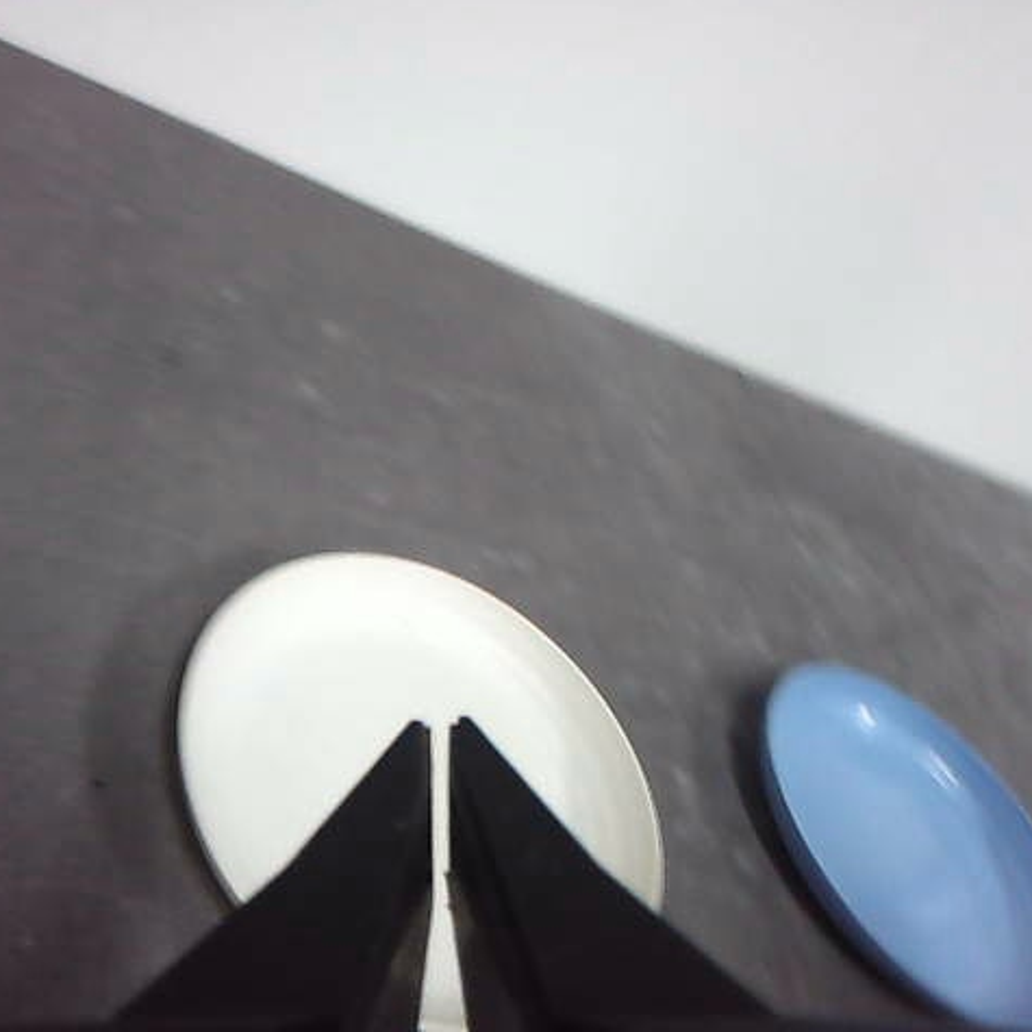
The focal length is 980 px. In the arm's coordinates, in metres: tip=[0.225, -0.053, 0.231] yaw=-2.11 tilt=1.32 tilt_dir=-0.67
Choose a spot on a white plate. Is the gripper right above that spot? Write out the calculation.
White plate: at (363, 709)
Where the gripper would land: below the image
Gap right in the image ≈ 0.064 m
Gap up in the image ≈ 0.195 m
Image right, in the arm's axes = (cos(yaw), sin(yaw)) = (cos(-2.11), sin(-2.11)) = (-0.513, -0.858)
Image up, in the arm's axes = (-sin(yaw), cos(yaw)) = (0.858, -0.513)
Move = gap right × image right + gap up × image up = 0.064 × (-0.513, -0.858) + 0.195 × (0.858, -0.513) = (0.134, -0.155) m
Goal = tip + move = (0.225, -0.053) + (0.134, -0.155) = (0.359, -0.208) m
Length of the move = √(0.134² + (-0.155)²) = 0.205 m
Lined up (within 0.02 m)? 0.205 ≥ 0.02, so no
